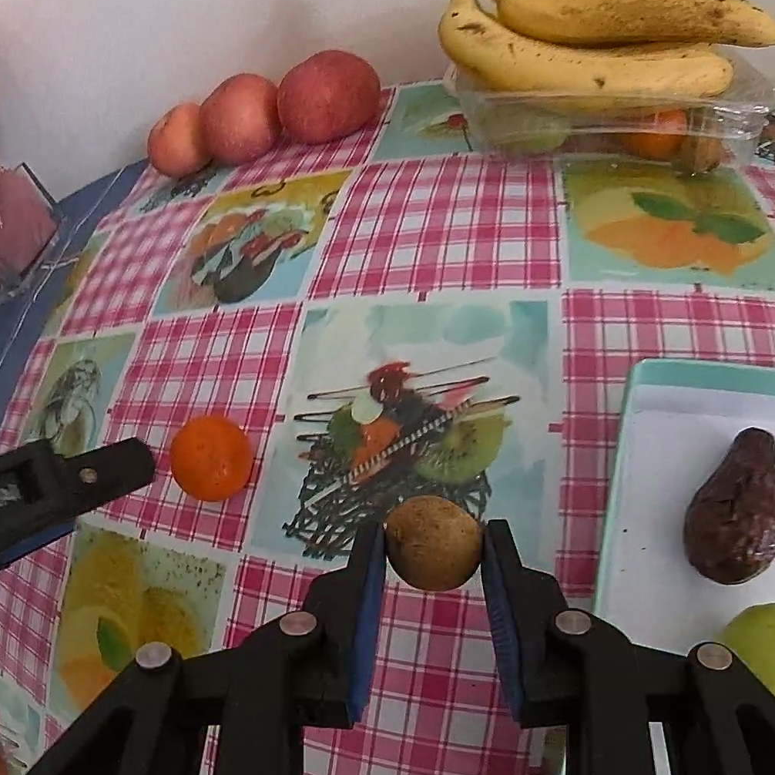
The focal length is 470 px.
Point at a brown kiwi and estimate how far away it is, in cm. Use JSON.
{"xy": [434, 561], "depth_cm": 10.2}
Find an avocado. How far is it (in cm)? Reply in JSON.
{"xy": [735, 518], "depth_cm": 11.2}
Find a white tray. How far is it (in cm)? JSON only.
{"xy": [659, 375], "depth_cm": 14.2}
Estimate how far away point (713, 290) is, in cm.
17.1
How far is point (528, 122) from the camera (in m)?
0.20
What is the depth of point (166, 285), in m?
0.27
